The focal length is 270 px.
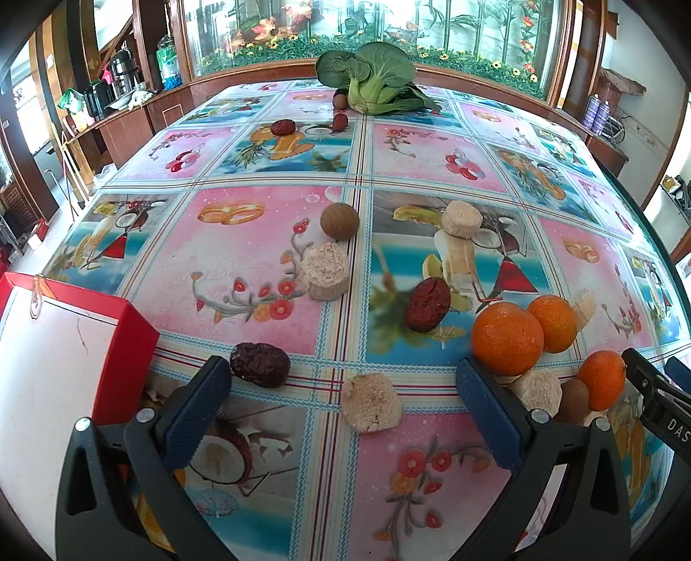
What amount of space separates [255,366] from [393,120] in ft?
1.032

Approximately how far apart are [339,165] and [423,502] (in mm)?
230

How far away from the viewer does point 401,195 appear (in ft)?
0.599

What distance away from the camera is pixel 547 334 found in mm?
96

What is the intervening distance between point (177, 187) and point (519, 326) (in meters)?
0.270

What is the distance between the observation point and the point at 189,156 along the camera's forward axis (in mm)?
232

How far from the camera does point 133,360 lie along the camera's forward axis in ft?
0.283

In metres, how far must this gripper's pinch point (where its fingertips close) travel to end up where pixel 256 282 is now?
0.059

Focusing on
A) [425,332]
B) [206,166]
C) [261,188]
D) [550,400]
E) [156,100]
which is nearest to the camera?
[550,400]

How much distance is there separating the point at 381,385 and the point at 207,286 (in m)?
0.107

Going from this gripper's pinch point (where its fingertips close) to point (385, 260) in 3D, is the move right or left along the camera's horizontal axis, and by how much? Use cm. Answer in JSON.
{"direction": "right", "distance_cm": 2.4}

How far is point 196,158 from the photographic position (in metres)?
0.227

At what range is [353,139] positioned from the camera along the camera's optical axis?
24.0 cm

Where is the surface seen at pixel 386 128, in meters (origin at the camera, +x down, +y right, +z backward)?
(-0.178, 0.050, -0.262)

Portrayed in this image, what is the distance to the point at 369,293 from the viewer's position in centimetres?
13.5

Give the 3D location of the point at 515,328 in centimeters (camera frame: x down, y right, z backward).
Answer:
(1.8, 7.1, -9.1)

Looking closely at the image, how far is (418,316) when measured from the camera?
0.382 ft

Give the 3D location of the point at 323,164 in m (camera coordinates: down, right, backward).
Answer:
(-0.102, -0.016, -0.208)

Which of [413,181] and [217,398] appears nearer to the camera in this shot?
[217,398]

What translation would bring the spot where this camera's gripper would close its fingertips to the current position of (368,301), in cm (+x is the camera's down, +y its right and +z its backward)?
(-2.6, 1.3, -0.2)

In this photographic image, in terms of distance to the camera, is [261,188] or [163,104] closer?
[261,188]

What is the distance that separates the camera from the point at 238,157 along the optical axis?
222 millimetres

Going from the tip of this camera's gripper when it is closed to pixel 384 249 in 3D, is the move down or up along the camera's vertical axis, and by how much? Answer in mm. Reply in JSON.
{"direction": "up", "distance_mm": 55}

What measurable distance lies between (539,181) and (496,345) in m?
0.245

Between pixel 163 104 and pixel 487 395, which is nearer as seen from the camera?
pixel 487 395

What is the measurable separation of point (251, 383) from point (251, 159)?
201 mm

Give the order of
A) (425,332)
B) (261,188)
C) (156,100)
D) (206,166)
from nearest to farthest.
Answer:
(425,332)
(261,188)
(206,166)
(156,100)
